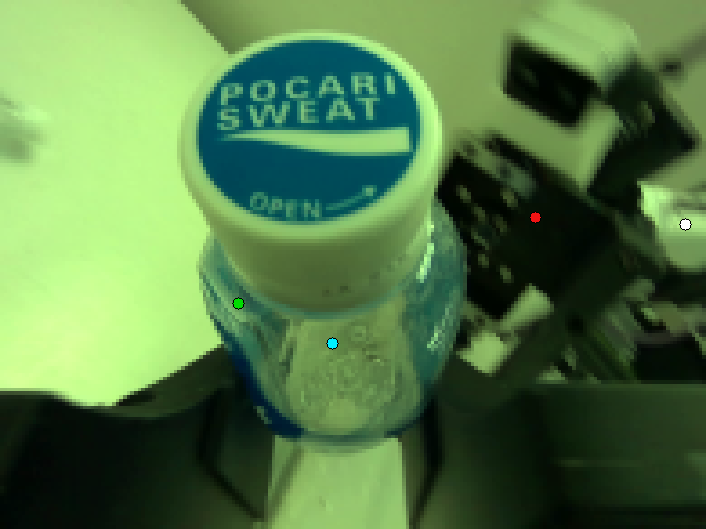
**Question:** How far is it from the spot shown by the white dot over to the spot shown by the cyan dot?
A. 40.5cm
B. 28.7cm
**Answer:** A.

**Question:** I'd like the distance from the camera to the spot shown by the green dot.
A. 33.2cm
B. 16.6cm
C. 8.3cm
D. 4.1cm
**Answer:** C.

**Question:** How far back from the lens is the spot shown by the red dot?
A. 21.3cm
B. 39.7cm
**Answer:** A.

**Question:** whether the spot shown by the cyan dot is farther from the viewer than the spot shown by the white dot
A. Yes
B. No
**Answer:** B.

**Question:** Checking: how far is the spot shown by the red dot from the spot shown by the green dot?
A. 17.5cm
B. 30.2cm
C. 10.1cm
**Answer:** A.

